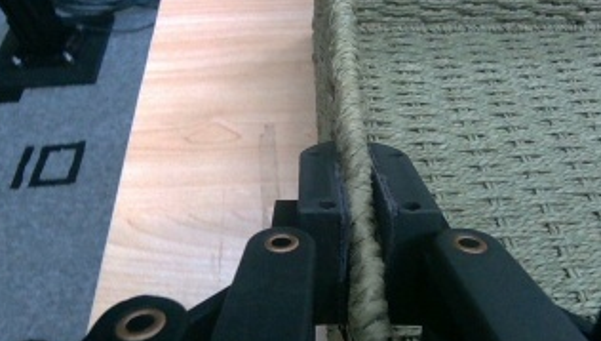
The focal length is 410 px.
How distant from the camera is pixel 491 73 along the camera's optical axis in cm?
25.8

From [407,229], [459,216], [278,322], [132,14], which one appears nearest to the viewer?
[278,322]

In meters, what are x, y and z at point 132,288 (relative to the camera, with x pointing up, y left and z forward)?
(-0.054, 0.077, 0.192)

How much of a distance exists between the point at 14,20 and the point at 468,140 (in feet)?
4.159

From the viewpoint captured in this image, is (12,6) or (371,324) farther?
(12,6)

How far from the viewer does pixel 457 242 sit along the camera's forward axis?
0.073 m

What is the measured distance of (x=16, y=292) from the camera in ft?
2.681

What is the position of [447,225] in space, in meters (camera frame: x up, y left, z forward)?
(-0.011, -0.029, 0.079)

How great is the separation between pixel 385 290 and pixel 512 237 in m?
0.140

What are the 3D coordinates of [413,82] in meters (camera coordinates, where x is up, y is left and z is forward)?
(0.054, -0.070, 0.252)

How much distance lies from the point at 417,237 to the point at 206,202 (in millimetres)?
156

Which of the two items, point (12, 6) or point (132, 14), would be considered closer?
point (12, 6)

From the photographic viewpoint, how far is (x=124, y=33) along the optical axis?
124.9cm

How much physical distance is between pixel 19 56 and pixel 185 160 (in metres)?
1.248

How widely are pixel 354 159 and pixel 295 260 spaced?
0.119ft

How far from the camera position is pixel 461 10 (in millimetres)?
271

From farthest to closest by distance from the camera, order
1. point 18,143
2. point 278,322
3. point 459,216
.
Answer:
point 18,143 → point 459,216 → point 278,322

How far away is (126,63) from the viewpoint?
3.852ft

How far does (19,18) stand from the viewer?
1087mm

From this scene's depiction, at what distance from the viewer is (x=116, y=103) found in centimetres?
109.3

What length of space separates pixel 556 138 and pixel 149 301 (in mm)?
239

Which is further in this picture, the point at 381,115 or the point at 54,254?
the point at 54,254

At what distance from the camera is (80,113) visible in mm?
1076
